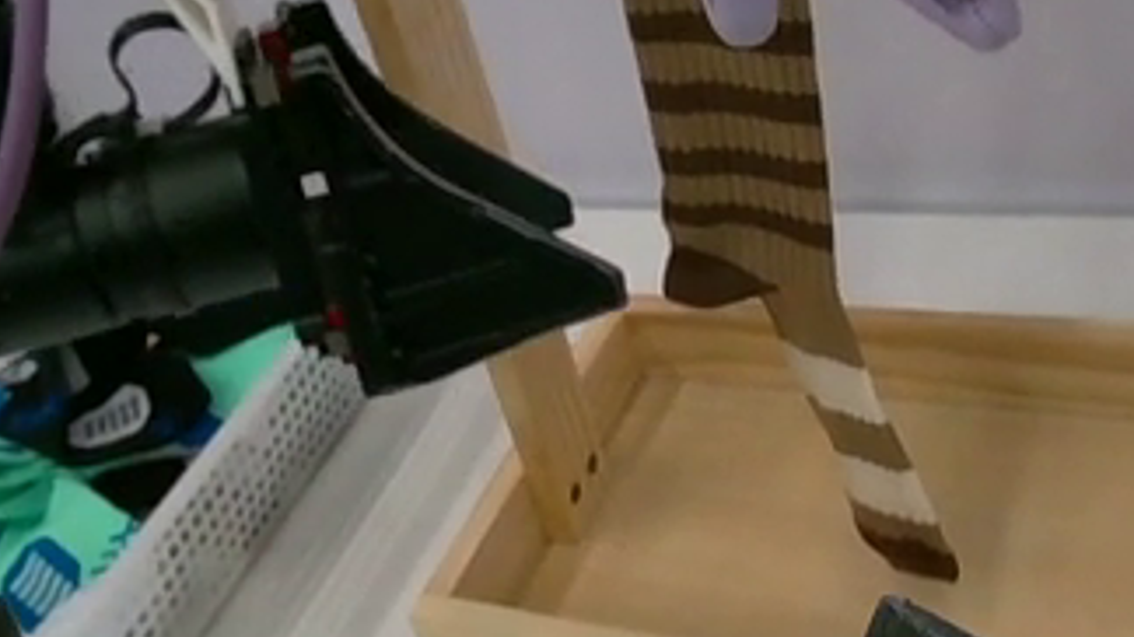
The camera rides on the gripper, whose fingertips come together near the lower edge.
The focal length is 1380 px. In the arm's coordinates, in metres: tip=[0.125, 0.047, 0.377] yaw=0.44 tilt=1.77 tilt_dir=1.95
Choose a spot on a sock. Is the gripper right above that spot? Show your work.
Sock: pixel (750, 110)
Where the gripper would land: below the picture
Error right in the picture ≈ 0.070 m
Error up in the picture ≈ 0.324 m
Picture right, in the arm's axes = (cos(yaw), sin(yaw)) = (cos(0.44), sin(0.44)) = (0.905, 0.426)
Picture up, in the arm's axes = (-sin(yaw), cos(yaw)) = (-0.426, 0.905)
Move = error right × picture right + error up × picture up = 0.070 × (0.905, 0.426) + 0.324 × (-0.426, 0.905) = (-0.075, 0.323) m
New position = tip + move = (0.125, 0.047) + (-0.075, 0.323) = (0.050, 0.370) m
Distance to move = √((-0.075)² + 0.323²) = 0.332 m
Lined up (within 0.02 m)? 0.332 ≥ 0.02, so no
